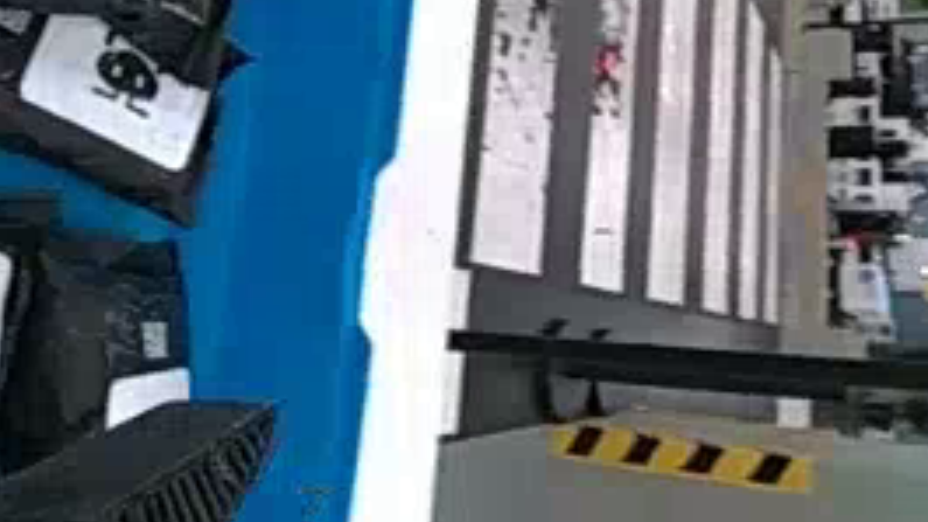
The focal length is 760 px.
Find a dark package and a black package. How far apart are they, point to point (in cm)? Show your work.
Dark package: at (103, 338), depth: about 26.0 cm
Black package: at (82, 89), depth: about 27.2 cm
Difference in the image plane: about 8.8 cm
Depth difference = 27.2 - 26.0 = 1.2 cm
Distance = sqrt(difference in the image plane^2 + depth difference^2) = sqrt(8.8^2 + 1.2^2) = 8.9 cm
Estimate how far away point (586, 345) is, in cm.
158.2
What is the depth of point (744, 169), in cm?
483.2
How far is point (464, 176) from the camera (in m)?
1.949
